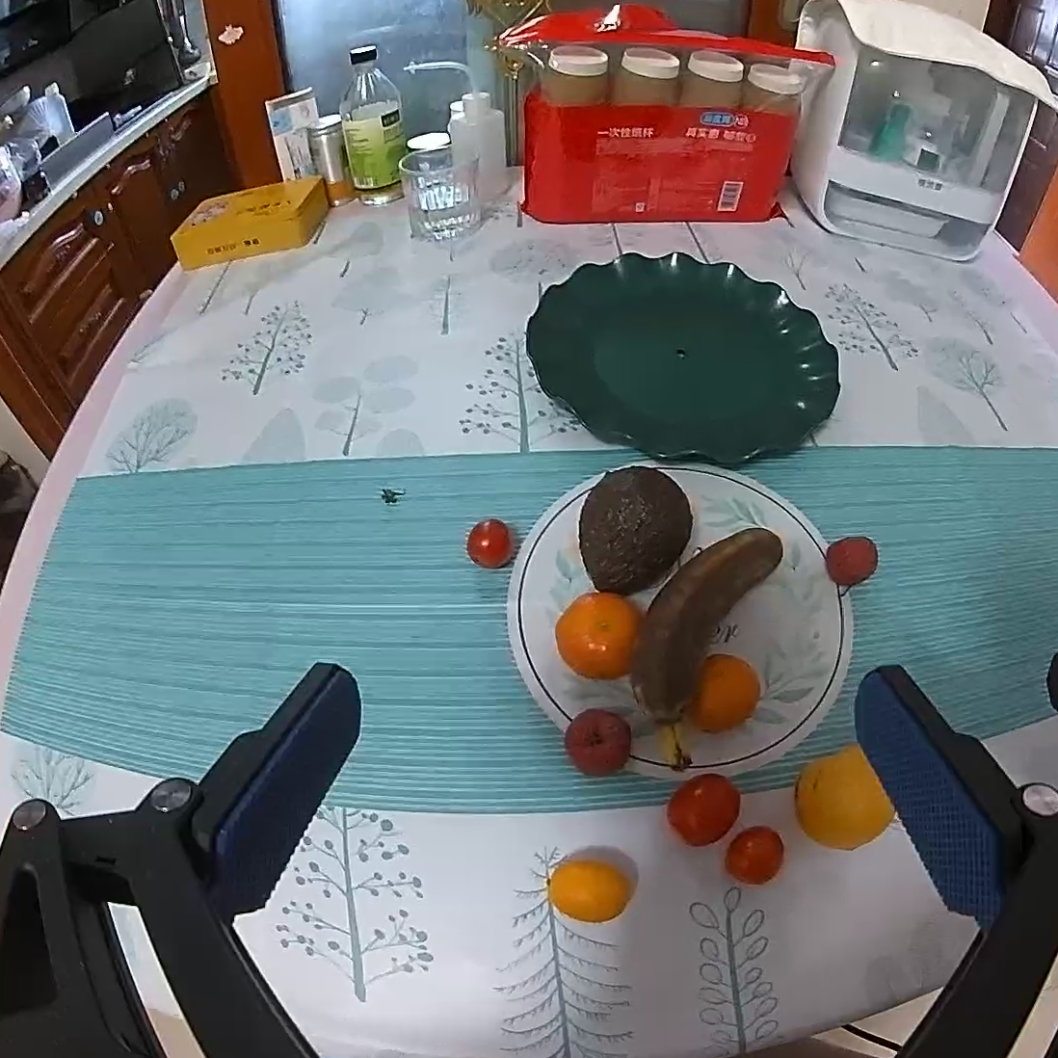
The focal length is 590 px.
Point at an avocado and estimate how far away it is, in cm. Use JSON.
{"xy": [634, 530], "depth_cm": 30.7}
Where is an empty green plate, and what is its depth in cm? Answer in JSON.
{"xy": [682, 361], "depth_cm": 44.8}
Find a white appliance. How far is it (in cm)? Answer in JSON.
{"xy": [913, 130], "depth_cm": 49.6}
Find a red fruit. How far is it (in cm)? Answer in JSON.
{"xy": [851, 561], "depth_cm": 32.8}
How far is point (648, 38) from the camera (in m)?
0.426
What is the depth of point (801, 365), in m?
0.445
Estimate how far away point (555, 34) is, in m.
0.411
